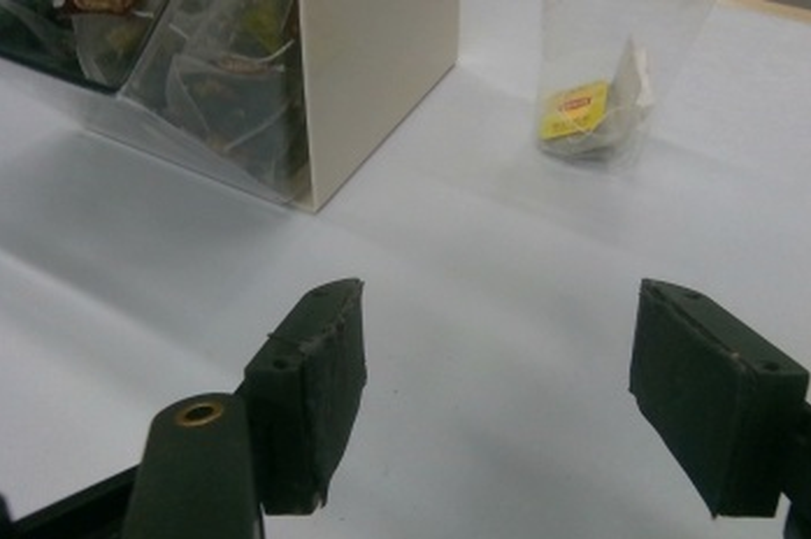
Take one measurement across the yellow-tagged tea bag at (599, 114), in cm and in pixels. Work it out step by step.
True span: about 4.7 cm
Edges: (549, 150), (648, 81)
Span in the image = sqrt((648 - 549)^2 + (150 - 81)^2) = 121 px
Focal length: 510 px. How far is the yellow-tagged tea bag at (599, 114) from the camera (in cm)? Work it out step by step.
Depth = focal length * true span / span in the image = 510 * 4.7 / 121 = 19.8 cm
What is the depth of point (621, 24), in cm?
15.9
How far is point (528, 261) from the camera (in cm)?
18.3
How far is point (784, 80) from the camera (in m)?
0.261
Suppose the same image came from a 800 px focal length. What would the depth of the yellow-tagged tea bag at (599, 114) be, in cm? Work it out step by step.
Depth = focal length * true span / span in the image = 800 * 4.7 / 121 = 31.1 cm
